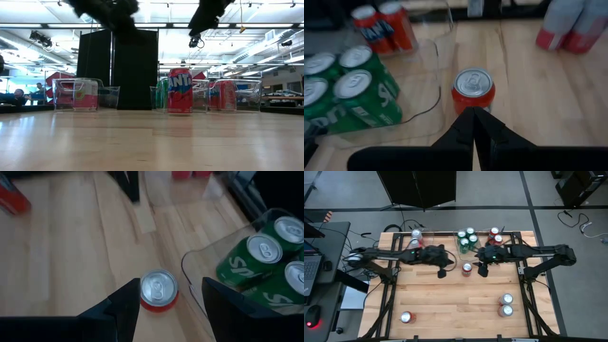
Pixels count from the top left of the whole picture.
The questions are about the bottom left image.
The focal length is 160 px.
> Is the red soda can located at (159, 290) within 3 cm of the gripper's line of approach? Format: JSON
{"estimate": false}
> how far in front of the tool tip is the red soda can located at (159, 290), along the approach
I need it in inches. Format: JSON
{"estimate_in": 3.6}
